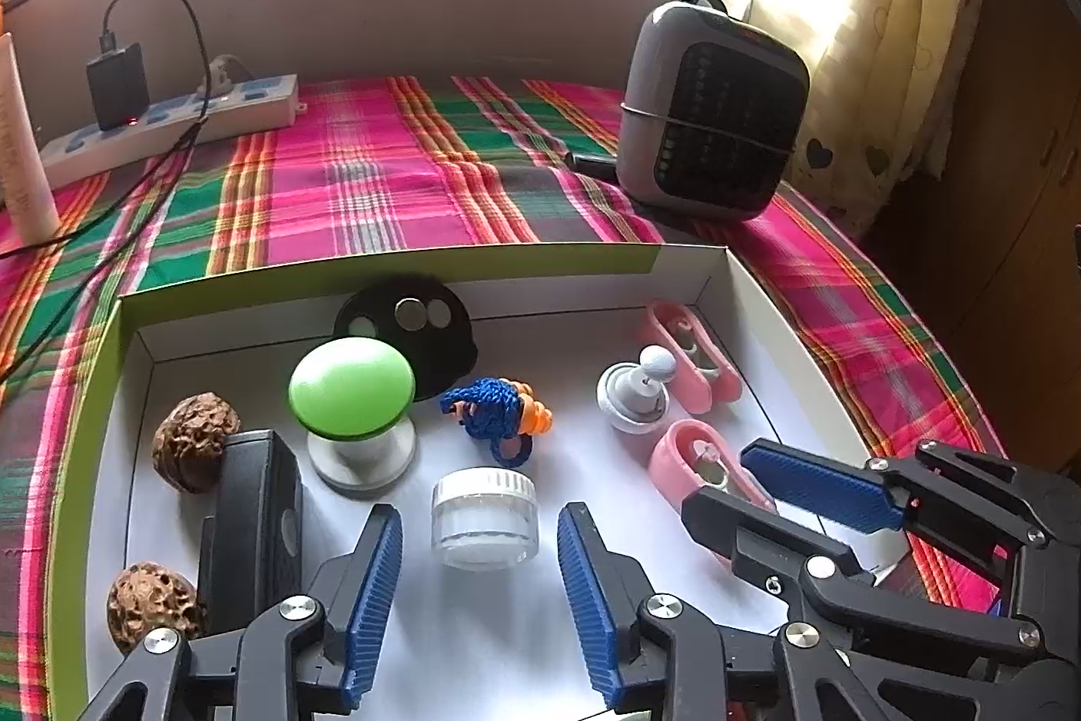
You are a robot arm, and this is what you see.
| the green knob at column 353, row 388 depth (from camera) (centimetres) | 11.8 |
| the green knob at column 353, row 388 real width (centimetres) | 3.3 |
